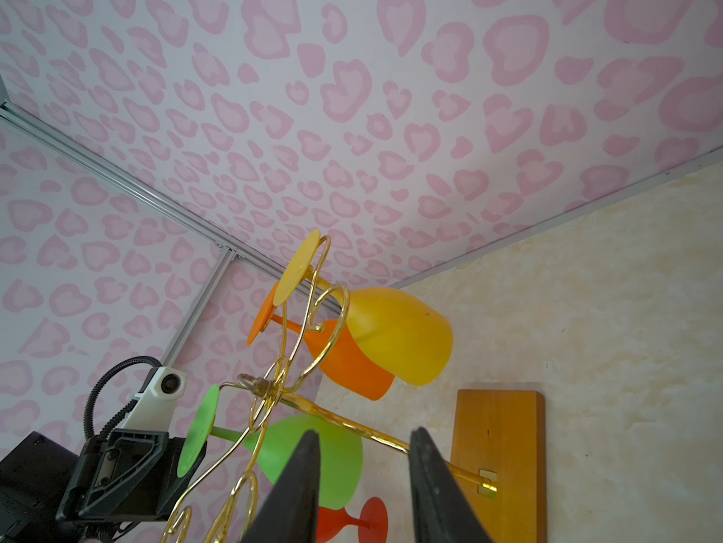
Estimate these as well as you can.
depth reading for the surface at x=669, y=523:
25.5 centimeters
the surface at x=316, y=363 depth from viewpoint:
15.9 centimeters
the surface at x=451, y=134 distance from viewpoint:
46.2 centimeters
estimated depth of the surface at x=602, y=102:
37.1 centimeters
